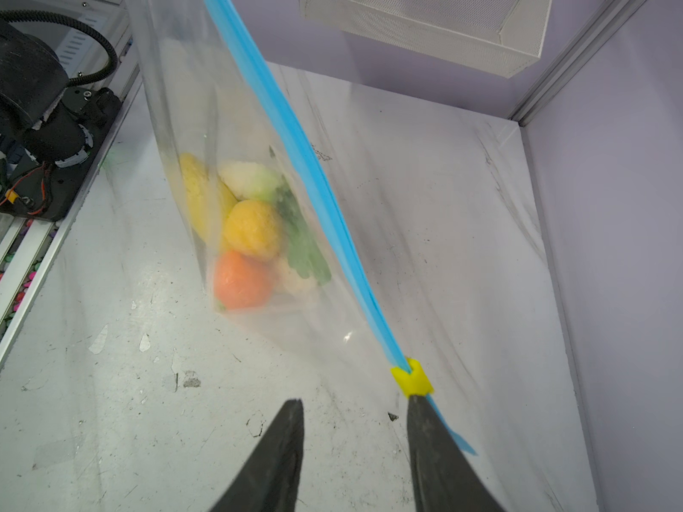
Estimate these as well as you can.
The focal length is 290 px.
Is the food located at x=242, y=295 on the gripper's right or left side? Easy: left.
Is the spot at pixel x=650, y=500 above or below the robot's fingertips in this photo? In the photo, the spot at pixel x=650, y=500 is below the robot's fingertips.
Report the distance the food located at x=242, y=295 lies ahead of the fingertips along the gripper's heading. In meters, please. Roughly 0.243 meters.
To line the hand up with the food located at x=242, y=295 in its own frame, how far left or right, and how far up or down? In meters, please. You'd move 0.138 meters to the left and 0.130 meters down.
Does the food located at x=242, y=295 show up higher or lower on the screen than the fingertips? The food located at x=242, y=295 is higher in the photo.
